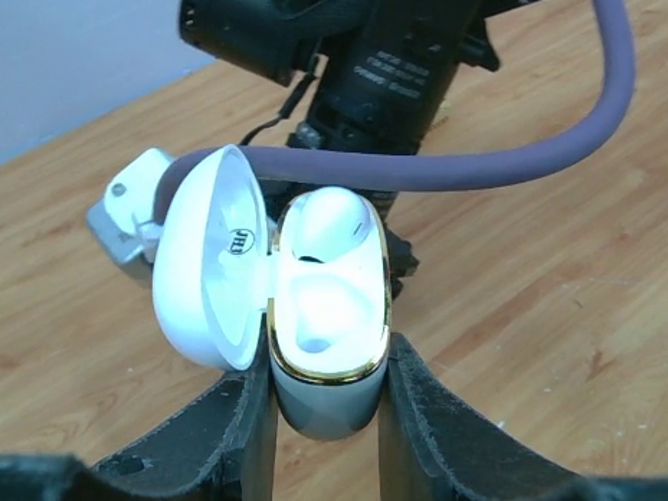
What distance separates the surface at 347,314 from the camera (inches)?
4.4 inches

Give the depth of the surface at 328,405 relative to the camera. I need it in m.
0.109 metres

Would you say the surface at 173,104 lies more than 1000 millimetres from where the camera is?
No

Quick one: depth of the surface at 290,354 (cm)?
10.8 centimetres

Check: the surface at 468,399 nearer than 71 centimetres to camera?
Yes

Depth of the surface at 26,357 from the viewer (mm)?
439 millimetres

